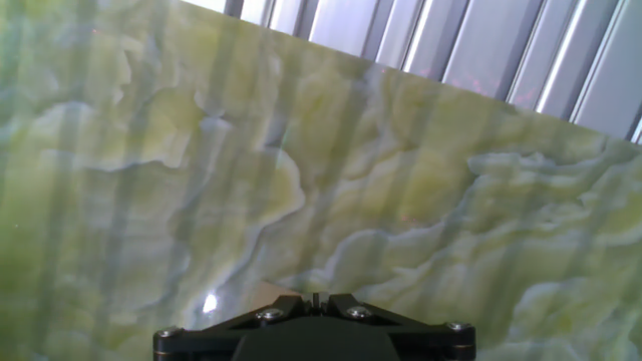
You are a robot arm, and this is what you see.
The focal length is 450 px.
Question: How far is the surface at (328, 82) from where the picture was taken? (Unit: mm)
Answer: 261 millimetres, roughly.

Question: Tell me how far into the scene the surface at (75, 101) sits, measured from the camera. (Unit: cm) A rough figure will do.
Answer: That's 27 centimetres.

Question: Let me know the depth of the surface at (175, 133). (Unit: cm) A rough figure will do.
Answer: 27 centimetres or so.

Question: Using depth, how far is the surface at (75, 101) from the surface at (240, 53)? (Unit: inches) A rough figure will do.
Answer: ~4 inches

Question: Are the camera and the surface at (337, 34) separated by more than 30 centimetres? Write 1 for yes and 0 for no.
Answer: 0

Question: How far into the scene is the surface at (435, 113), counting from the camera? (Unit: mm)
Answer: Looks like 263 millimetres.

